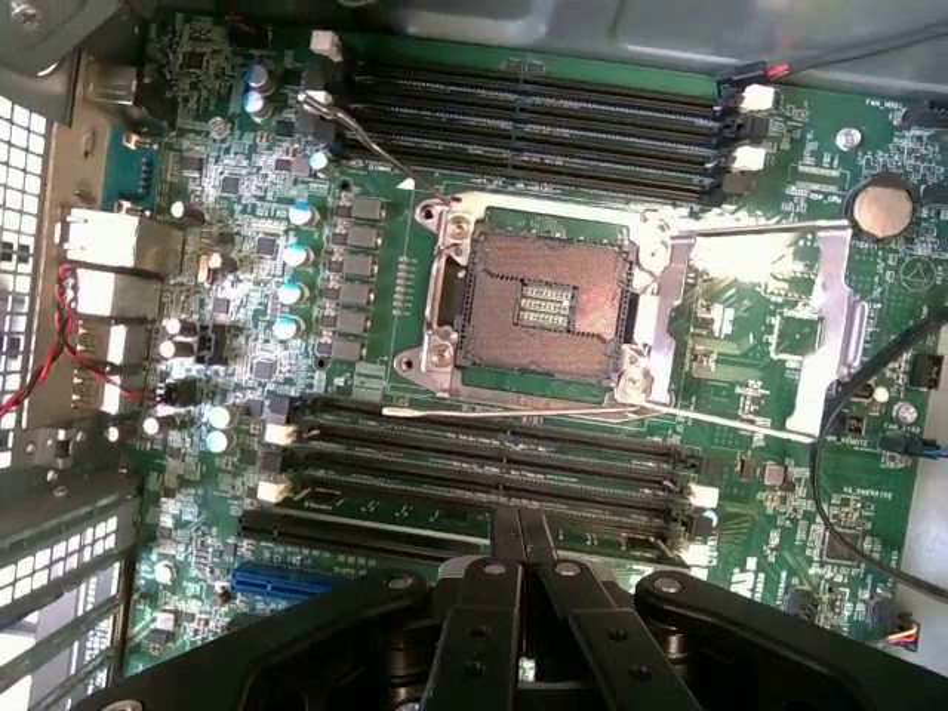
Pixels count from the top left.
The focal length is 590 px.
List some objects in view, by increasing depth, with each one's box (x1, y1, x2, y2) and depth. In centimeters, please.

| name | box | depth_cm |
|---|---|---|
| black cable | [766, 18, 948, 80] | 18.3 |
| red and black wire | [0, 262, 148, 419] | 19.4 |
| green motherboard | [102, 15, 948, 672] | 21.8 |

